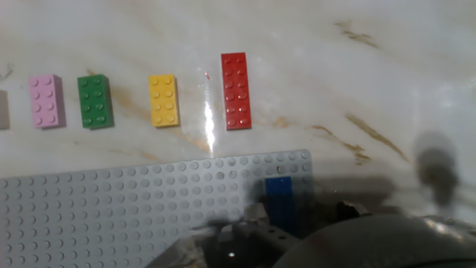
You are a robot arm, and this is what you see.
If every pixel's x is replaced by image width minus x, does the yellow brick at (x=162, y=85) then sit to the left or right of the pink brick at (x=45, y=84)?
left
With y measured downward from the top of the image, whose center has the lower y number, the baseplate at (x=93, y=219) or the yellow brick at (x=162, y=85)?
the yellow brick
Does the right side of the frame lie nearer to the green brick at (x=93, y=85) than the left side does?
no
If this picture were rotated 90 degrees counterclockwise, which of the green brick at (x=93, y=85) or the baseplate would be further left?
the green brick
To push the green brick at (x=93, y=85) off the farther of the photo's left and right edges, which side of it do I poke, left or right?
left
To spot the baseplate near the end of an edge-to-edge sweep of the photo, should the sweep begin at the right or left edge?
right
